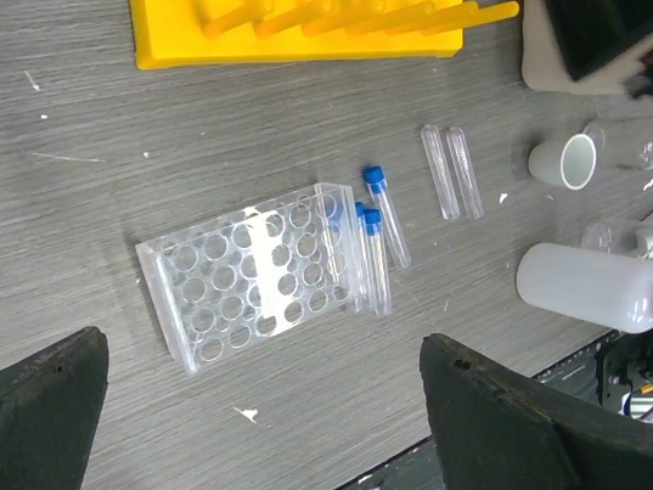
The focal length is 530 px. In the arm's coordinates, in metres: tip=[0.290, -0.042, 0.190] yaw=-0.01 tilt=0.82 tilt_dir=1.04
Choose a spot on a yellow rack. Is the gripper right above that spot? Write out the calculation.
Yellow rack: at (208, 21)
Spot straight below the gripper: (123, 255)
Offset right in the image ≈ 0.048 m
Offset up in the image ≈ 0.127 m
Image right, in the arm's axes = (cos(yaw), sin(yaw)) = (cos(-0.01), sin(-0.01)) = (1.000, -0.010)
Image up, in the arm's axes = (-sin(yaw), cos(yaw)) = (0.010, 1.000)
Move = offset right · image right + offset up · image up = 0.048 · (1.000, -0.010) + 0.127 · (0.010, 1.000) = (0.049, 0.127) m
New position = tip + move = (0.290, -0.042) + (0.049, 0.127) = (0.339, 0.085) m
Distance to move = √(0.049² + 0.127²) = 0.136 m
Lined up (within 0.02 m)? 0.136 ≥ 0.02, so no
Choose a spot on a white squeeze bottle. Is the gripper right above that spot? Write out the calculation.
White squeeze bottle: at (613, 289)
Spot straight below the gripper: (123, 255)
Offset right in the image ≈ 0.354 m
Offset up in the image ≈ -0.042 m
Image right, in the arm's axes = (cos(yaw), sin(yaw)) = (cos(-0.01), sin(-0.01)) = (1.000, -0.010)
Image up, in the arm's axes = (-sin(yaw), cos(yaw)) = (0.010, 1.000)
Move = offset right · image right + offset up · image up = 0.354 · (1.000, -0.010) + (-0.042) · (0.010, 1.000) = (0.354, -0.046) m
New position = tip + move = (0.290, -0.042) + (0.354, -0.046) = (0.644, -0.088) m
Distance to move = √(0.354² + (-0.046)²) = 0.357 m
Lined up (within 0.02 m)? 0.357 ≥ 0.02, so no
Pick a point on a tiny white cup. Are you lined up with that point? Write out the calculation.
Tiny white cup: at (562, 161)
Spot straight below the gripper: (123, 255)
Offset right in the image ≈ 0.343 m
Offset up in the image ≈ 0.056 m
Image right, in the arm's axes = (cos(yaw), sin(yaw)) = (cos(-0.01), sin(-0.01)) = (1.000, -0.010)
Image up, in the arm's axes = (-sin(yaw), cos(yaw)) = (0.010, 1.000)
Move = offset right · image right + offset up · image up = 0.343 · (1.000, -0.010) + 0.056 · (0.010, 1.000) = (0.344, 0.053) m
New position = tip + move = (0.290, -0.042) + (0.344, 0.053) = (0.634, 0.011) m
Distance to move = √(0.344² + 0.053²) = 0.348 m
Lined up (within 0.02 m)? 0.348 ≥ 0.02, so no
